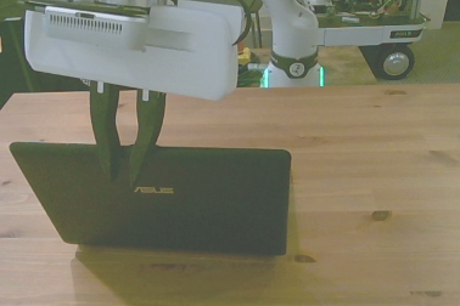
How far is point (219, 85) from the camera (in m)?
0.391
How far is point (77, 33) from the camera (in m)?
0.419
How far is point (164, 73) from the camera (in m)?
0.403
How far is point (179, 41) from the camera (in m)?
0.395
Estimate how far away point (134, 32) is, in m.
0.405
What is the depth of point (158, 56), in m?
0.401
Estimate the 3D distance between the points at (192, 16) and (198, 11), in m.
0.006
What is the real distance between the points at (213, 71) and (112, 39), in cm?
9.5
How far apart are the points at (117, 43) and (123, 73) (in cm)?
2.6
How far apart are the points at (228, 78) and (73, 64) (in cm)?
14.4
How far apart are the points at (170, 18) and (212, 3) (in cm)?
3.6
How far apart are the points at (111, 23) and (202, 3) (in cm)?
8.2
